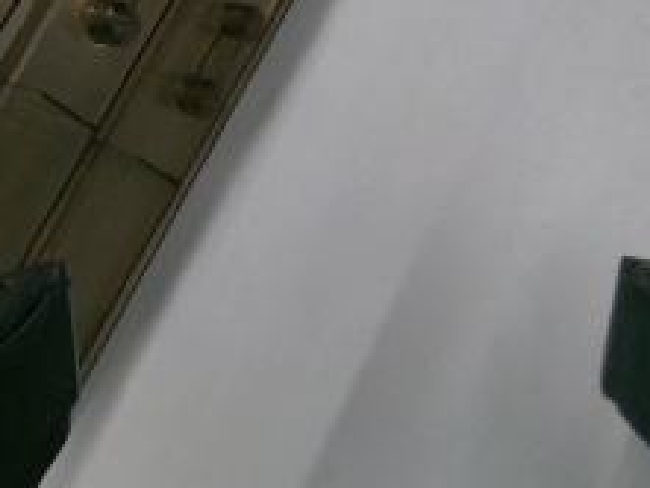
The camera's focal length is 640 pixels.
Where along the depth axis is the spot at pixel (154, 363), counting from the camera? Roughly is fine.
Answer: Approximately 7 inches
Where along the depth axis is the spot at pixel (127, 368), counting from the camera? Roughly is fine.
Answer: Approximately 7 inches
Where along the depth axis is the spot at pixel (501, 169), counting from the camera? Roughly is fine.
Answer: Approximately 6 inches
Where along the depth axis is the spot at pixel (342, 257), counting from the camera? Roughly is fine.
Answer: Approximately 6 inches
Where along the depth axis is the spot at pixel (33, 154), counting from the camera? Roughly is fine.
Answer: Approximately 6 inches
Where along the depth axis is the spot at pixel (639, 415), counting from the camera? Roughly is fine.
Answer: Approximately 3 inches
